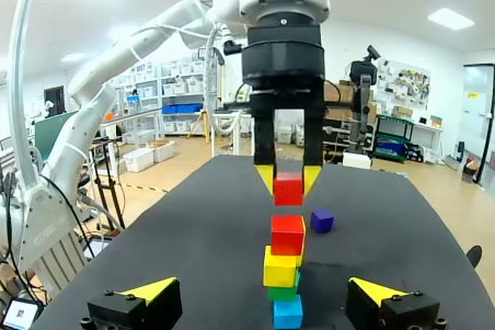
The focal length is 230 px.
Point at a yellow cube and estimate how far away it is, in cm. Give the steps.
Location: (278, 268)
Opposite edges: (264, 265), (295, 269)
Size in pixels = √((295 - 264)² + (269 - 265)²) = 31 px
Real size ≈ 3.0 cm
Depth = focal length × real size / size in pixels = 230 × 3.0 / 31 = 22.3 cm
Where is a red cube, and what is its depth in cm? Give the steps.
Location: (288, 227)
Opposite edges: (287, 254), (289, 216)
Size in pixels = √((289 - 287)² + (254 - 216)²) = 38 px
Real size ≈ 3.7 cm
Depth = focal length × real size / size in pixels = 230 × 3.7 / 38 = 22.4 cm
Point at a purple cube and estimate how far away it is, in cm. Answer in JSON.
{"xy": [322, 218], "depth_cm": 40.1}
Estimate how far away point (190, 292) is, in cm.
27.4
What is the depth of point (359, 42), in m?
3.562
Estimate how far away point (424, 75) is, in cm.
357.0
